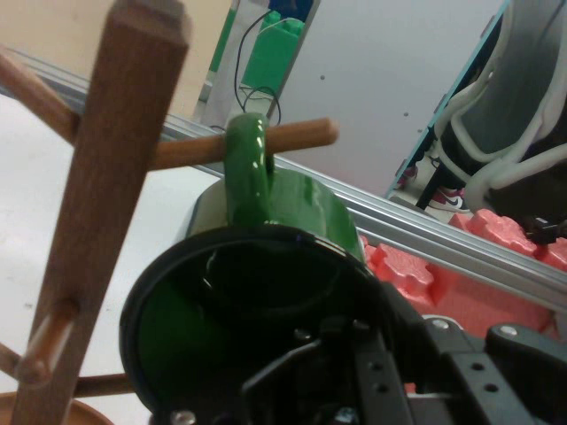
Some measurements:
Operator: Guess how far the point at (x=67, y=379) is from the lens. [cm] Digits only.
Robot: 22.4
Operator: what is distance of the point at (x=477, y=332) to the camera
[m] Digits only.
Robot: 1.180
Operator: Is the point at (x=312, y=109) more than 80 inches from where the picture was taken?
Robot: No.
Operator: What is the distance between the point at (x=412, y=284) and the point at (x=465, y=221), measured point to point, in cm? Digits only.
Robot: 18.2
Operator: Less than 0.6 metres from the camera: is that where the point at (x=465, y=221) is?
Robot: No.
